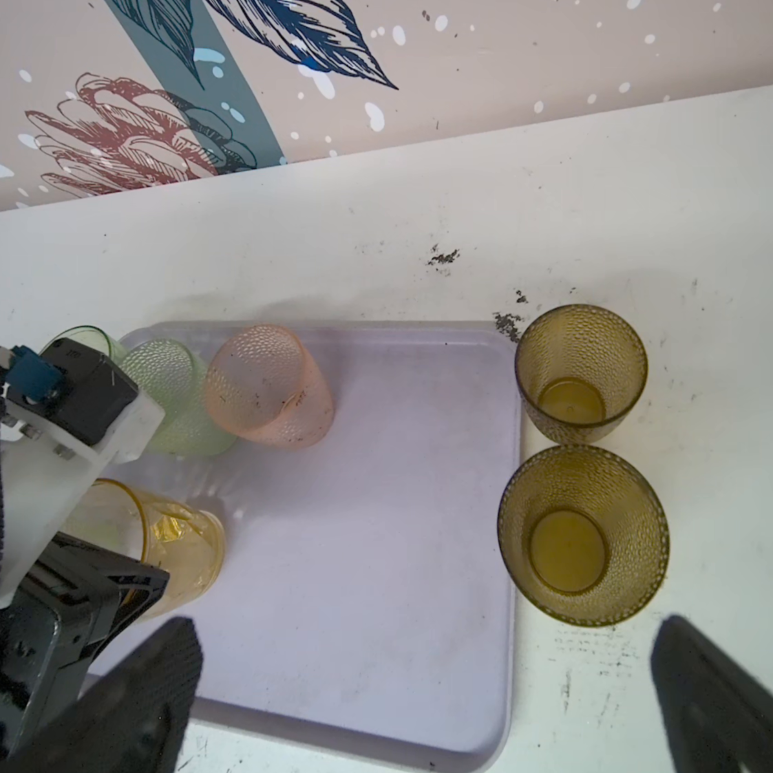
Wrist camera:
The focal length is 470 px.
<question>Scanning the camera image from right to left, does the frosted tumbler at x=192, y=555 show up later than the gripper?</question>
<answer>yes</answer>
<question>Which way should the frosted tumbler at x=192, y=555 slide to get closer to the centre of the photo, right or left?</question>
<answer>right</answer>
